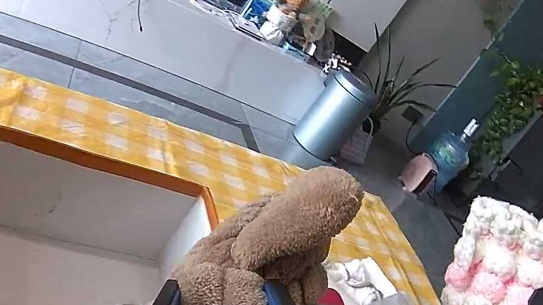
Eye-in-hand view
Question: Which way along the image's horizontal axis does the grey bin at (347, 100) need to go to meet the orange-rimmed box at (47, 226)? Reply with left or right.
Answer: Left.

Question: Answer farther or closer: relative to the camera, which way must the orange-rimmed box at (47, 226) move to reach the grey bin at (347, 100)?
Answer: Farther.

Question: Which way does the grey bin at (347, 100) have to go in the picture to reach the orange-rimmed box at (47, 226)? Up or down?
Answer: Down.

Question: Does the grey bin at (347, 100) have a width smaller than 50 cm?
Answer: Yes.

